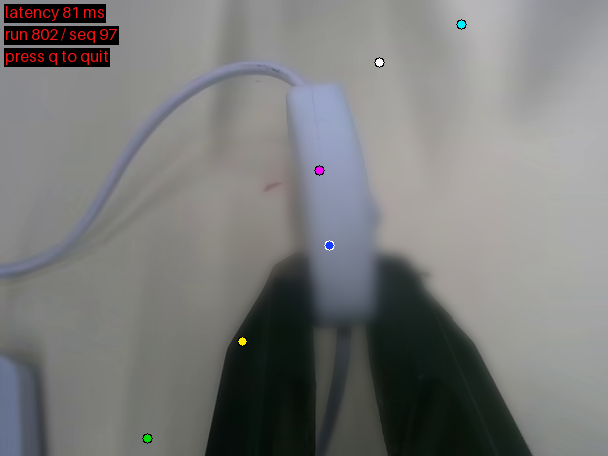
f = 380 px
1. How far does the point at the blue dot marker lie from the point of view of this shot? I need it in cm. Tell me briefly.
Somewhere near 7.3 centimetres.
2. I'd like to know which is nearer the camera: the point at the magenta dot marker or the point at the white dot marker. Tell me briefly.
the point at the magenta dot marker
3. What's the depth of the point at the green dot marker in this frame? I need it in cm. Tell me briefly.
Close to 11.2 centimetres.
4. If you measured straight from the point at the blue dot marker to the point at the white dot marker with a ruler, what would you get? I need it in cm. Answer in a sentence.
I get 12.1 centimetres.
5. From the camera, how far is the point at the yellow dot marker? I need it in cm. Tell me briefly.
6.7 centimetres, roughly.
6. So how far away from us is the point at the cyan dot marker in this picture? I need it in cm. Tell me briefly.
Roughly 16.6 centimetres from the viewpoint.
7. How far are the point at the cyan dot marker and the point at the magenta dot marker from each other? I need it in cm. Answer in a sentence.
I get 13.8 centimetres.
